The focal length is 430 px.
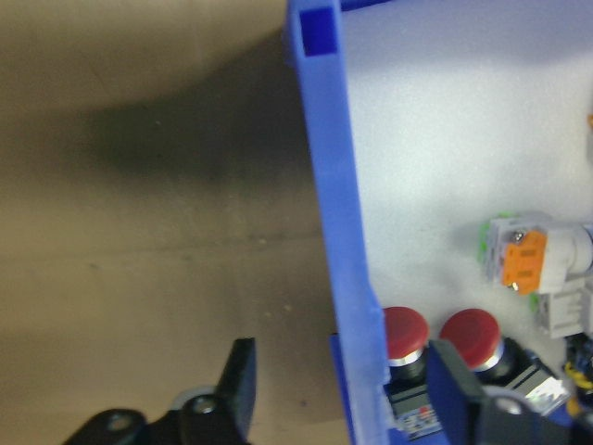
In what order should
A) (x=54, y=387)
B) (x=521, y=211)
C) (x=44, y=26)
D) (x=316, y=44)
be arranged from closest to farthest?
(x=316, y=44)
(x=44, y=26)
(x=521, y=211)
(x=54, y=387)

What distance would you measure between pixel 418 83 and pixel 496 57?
1.80 inches

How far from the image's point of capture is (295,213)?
26.8cm

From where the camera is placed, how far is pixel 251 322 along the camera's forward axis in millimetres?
292

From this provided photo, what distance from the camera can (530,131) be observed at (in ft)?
0.826

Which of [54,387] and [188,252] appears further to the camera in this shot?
[54,387]

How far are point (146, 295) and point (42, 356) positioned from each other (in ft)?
0.288

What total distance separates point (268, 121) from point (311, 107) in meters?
0.139

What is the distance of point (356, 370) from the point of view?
0.149 m

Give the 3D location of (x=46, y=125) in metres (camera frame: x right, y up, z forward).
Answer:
(-0.143, 0.055, 0.241)

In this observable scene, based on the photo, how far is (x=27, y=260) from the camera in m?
0.267

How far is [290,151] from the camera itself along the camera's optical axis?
25.5 cm

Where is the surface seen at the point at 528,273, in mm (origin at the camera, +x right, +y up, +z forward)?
(134, -29, 252)

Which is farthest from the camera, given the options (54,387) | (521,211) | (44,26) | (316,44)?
(54,387)

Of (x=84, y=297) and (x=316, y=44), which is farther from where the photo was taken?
(x=84, y=297)

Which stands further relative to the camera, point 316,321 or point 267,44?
point 316,321

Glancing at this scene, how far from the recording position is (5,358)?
29.0 cm

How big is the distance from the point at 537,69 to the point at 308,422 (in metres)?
0.282

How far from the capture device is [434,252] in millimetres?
273

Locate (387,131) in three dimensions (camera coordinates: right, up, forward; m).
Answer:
(0.049, 0.052, 0.242)

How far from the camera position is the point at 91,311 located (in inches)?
11.12

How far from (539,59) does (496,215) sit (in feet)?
0.302

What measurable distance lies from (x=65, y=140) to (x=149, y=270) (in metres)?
0.091
